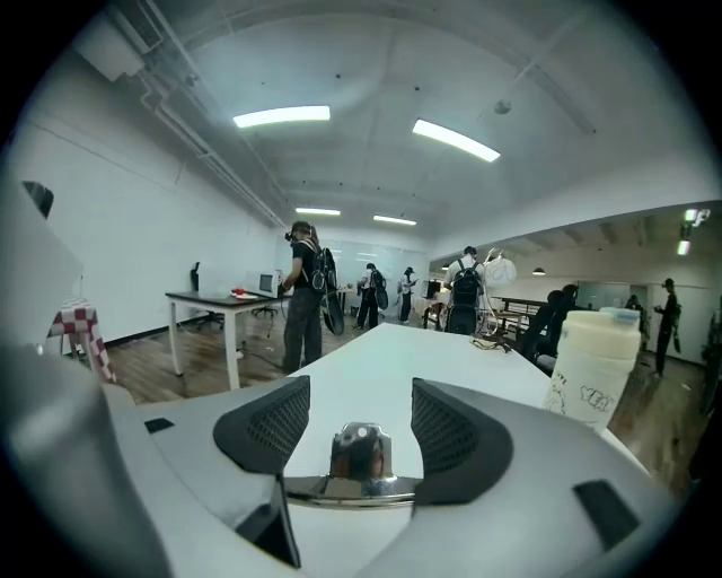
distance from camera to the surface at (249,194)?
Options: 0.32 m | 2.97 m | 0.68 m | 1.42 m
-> 2.97 m
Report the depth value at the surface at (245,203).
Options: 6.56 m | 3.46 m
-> 3.46 m
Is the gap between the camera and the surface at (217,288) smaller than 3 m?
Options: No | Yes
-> Yes
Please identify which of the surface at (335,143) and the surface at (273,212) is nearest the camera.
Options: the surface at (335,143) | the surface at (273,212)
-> the surface at (335,143)
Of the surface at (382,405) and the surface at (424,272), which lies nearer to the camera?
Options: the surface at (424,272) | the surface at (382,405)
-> the surface at (382,405)
